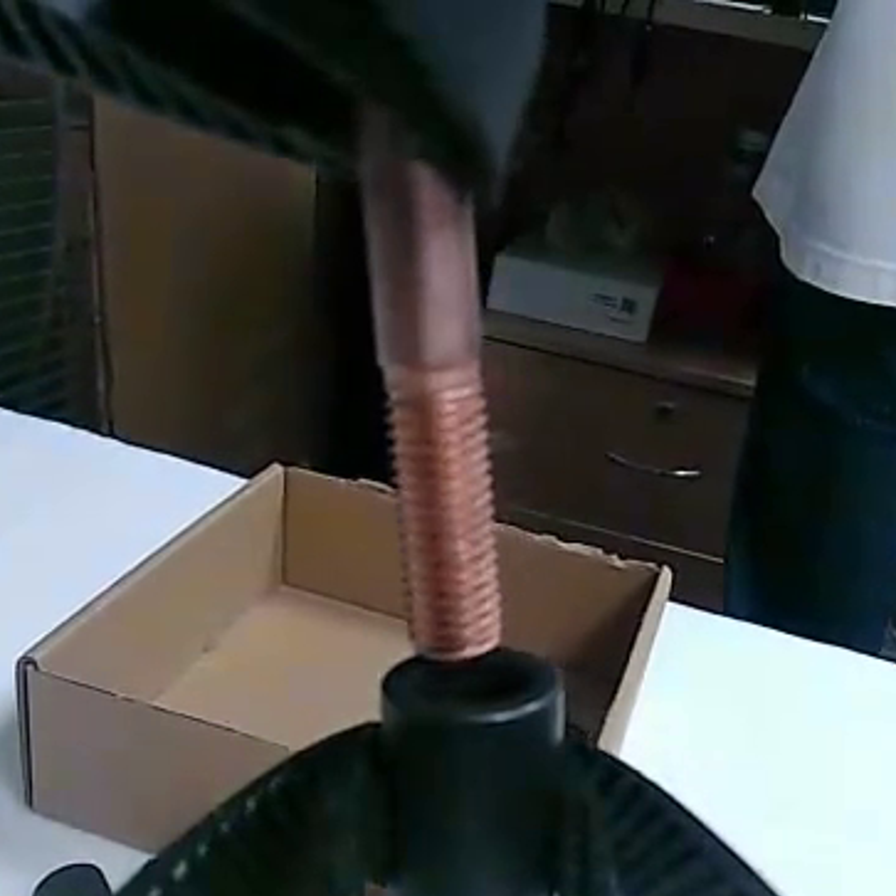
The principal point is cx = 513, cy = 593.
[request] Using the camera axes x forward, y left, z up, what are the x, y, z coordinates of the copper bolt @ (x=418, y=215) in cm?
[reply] 10.6, 0.9, 3.6
